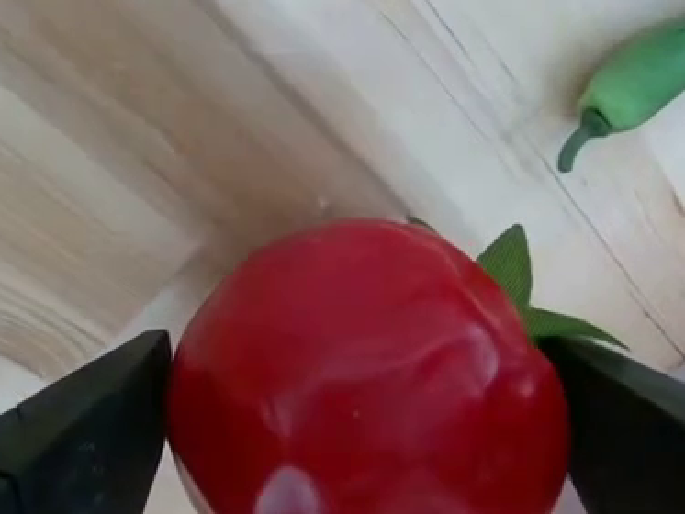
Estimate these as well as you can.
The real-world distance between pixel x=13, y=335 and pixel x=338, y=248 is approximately 7.1 cm.
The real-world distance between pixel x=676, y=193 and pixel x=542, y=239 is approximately 4.0 cm.
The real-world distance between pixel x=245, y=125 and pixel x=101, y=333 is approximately 5.2 cm.
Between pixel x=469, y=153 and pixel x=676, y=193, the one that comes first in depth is pixel x=469, y=153.
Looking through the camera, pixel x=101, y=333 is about 12.0 cm away.
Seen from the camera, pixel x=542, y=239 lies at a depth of 15.0 cm.
